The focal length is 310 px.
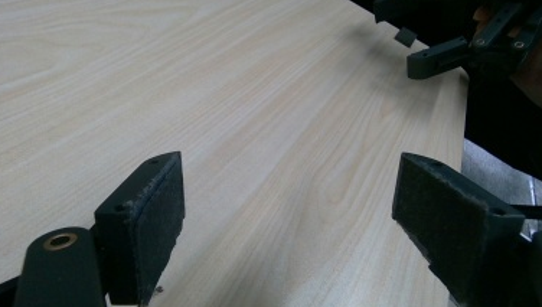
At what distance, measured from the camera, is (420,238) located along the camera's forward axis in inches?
3.44

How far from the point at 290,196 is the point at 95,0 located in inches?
7.53

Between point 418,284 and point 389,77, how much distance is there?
0.649ft

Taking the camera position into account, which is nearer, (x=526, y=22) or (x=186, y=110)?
(x=186, y=110)

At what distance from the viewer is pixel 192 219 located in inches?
5.23

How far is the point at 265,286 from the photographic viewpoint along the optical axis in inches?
4.95

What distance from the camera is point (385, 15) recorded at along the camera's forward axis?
0.962 feet

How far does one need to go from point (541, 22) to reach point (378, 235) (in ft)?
0.631

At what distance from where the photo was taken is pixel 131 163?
5.51 inches

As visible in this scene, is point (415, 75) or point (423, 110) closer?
point (415, 75)

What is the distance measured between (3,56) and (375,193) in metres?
0.211

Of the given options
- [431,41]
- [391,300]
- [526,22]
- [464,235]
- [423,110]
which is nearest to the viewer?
[464,235]

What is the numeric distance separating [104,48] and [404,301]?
21.2 cm

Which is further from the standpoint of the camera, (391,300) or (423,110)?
(423,110)

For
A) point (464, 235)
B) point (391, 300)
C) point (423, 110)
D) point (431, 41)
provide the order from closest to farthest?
point (464, 235), point (391, 300), point (423, 110), point (431, 41)

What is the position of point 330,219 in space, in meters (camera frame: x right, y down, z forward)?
(0.030, 0.034, 0.160)

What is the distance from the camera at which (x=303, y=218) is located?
15.4cm

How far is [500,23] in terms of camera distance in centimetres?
22.7

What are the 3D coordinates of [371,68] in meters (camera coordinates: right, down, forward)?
(0.093, -0.079, 0.292)

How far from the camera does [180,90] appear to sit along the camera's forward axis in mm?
183

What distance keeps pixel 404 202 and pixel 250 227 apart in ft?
0.228

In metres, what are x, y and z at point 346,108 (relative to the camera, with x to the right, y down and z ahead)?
(0.056, -0.033, 0.233)

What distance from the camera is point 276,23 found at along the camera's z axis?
11.25 inches
